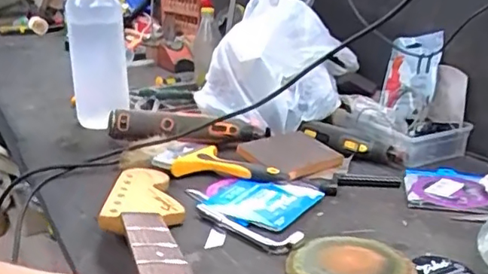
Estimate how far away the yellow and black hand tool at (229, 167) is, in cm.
76.0
